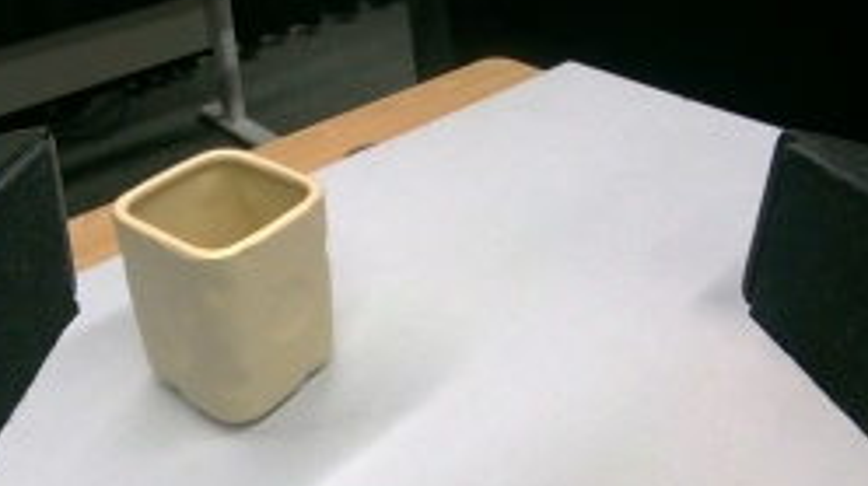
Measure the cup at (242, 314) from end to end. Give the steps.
Actual span: about 13.6 cm
Edges: (207, 152), (264, 415)
Span in the image = sqrt((264 - 207)^2 + (415 - 152)^2) = 269 px
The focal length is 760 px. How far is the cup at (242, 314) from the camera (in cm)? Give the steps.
Distance = focal length * actual span / span in the image = 760 * 13.6 / 269 = 38.4 cm
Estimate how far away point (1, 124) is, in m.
2.127
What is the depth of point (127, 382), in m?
0.409
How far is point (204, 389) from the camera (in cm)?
36.5
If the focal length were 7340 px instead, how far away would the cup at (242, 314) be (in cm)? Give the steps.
Distance = focal length * actual span / span in the image = 7340 * 13.6 / 269 = 371.1 cm
